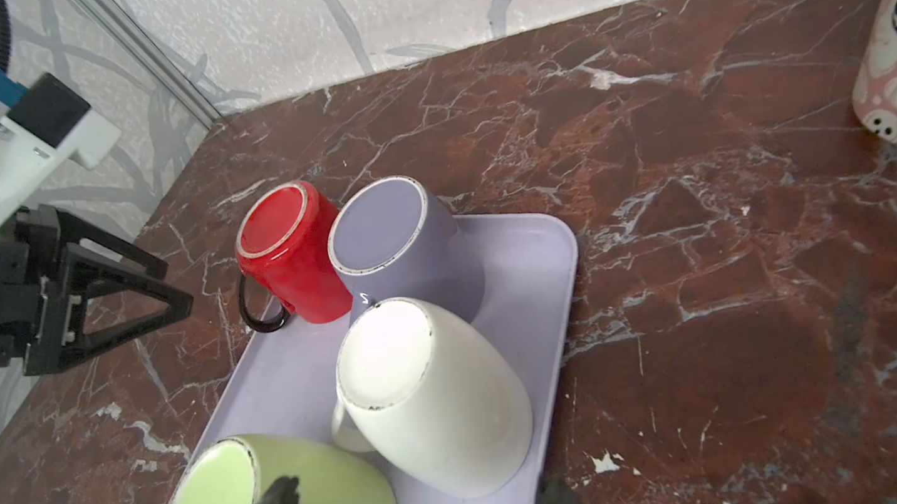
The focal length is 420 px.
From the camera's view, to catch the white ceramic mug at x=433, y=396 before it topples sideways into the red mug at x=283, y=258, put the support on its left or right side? left
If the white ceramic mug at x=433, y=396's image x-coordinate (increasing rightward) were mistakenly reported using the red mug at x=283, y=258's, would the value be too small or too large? too small
